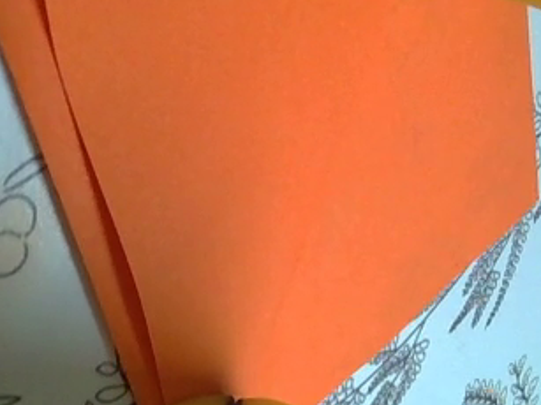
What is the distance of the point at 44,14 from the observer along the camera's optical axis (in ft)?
0.217

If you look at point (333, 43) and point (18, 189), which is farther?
point (333, 43)

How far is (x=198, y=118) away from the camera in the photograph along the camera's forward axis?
0.267ft

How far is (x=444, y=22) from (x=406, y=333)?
54mm

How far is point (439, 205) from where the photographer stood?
123mm

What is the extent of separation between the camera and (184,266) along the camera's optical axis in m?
0.085

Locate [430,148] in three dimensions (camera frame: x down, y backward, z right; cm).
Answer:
(-0.9, -11.7, 2.7)

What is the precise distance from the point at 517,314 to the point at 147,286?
0.331 ft

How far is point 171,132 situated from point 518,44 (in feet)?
0.266

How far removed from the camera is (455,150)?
12.3cm

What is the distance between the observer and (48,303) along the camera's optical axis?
7.4 cm

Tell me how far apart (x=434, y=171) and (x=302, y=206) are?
0.107 feet

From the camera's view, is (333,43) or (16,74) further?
(333,43)

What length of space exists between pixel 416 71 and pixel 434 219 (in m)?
0.027

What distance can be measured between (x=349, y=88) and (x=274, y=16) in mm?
18

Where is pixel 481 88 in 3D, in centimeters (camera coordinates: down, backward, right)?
(-2.0, -12.5, 3.8)

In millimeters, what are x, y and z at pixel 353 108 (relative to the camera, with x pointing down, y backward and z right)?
(-14, -101, 12)

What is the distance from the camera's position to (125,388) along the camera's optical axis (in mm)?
84

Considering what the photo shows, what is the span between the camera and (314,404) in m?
0.110

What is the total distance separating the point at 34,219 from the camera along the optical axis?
7.1 centimetres

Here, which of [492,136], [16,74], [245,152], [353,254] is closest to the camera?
[16,74]

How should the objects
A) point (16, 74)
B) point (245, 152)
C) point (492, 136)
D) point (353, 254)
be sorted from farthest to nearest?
1. point (492, 136)
2. point (353, 254)
3. point (245, 152)
4. point (16, 74)

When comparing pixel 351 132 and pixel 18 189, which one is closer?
pixel 18 189
